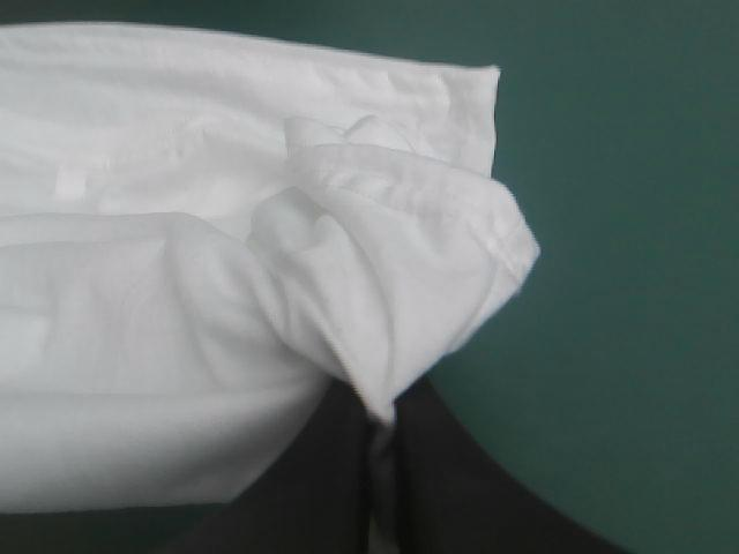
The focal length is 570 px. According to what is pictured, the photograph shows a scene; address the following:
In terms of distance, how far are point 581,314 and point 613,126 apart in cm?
10.2

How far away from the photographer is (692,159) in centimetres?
29.7

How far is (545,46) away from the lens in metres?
0.314

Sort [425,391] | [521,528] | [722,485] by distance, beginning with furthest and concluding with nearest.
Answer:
[722,485]
[425,391]
[521,528]

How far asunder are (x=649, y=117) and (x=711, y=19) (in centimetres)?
6.7

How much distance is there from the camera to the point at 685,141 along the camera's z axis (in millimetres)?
299

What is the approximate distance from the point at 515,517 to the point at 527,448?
227 mm

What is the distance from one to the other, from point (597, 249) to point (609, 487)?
11.4 cm

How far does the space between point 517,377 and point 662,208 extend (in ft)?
0.375

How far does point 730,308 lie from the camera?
28.2cm

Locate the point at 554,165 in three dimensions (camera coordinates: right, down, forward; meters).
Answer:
(0.098, -0.045, 0.302)

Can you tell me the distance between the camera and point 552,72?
31.2cm

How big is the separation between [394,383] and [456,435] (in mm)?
21

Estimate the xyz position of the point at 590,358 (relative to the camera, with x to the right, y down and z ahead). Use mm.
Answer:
(109, 53, 283)

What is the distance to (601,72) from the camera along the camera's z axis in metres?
0.309

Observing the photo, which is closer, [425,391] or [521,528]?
[521,528]

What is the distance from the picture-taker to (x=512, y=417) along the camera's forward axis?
0.279 m

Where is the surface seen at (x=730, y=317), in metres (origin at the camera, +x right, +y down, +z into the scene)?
(0.177, 0.033, 0.281)

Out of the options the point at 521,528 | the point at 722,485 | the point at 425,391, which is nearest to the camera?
the point at 521,528

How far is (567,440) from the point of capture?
27.5 cm

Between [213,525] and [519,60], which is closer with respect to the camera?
[213,525]

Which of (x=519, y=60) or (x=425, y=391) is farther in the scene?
(x=519, y=60)

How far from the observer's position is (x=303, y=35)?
1.067ft
